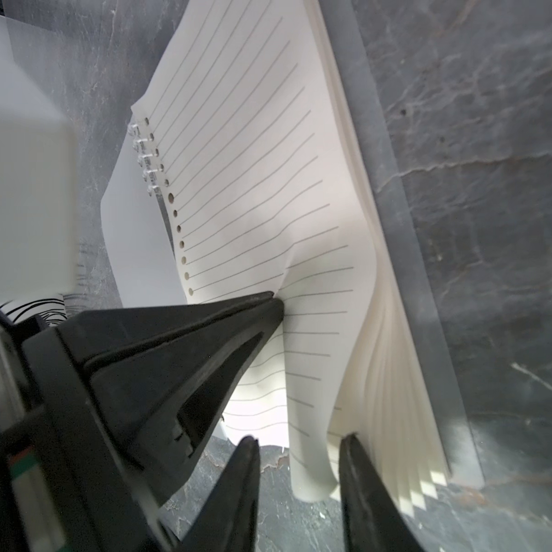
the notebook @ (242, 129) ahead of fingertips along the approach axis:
3.6 inches.
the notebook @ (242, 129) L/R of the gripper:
Left.
